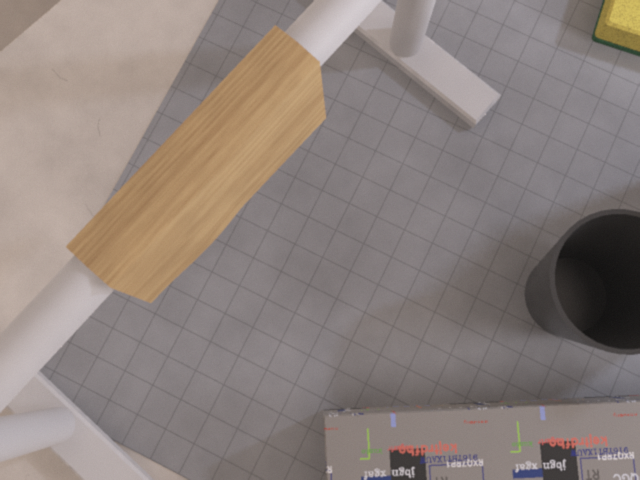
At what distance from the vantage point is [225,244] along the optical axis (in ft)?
1.66

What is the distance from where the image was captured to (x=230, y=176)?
340 millimetres

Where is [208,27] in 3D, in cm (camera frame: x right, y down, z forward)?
(-8.6, -16.4, 53.5)

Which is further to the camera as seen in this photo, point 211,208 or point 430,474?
point 430,474

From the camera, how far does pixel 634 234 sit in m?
0.43

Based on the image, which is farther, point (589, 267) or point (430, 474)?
point (589, 267)

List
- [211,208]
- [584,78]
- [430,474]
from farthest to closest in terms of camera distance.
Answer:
[584,78] > [430,474] > [211,208]

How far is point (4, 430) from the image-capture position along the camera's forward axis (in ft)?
1.22

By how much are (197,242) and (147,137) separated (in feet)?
0.60

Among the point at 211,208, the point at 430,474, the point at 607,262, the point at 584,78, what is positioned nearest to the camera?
the point at 211,208

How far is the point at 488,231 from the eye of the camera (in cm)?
50.7

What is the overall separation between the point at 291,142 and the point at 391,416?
18.1 cm

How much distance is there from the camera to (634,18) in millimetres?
503

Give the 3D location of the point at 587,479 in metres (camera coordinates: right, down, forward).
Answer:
(0.163, 0.146, 0.425)

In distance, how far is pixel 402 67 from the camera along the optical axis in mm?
521

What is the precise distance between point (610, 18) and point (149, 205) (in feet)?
1.22

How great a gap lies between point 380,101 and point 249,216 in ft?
0.43

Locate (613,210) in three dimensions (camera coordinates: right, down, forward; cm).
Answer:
(17.4, -1.7, 41.2)

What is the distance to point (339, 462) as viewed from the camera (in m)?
0.43

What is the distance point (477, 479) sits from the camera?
0.42m

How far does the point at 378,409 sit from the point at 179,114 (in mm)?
260

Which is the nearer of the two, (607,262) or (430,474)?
(430,474)

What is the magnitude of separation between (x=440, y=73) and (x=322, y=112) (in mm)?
164
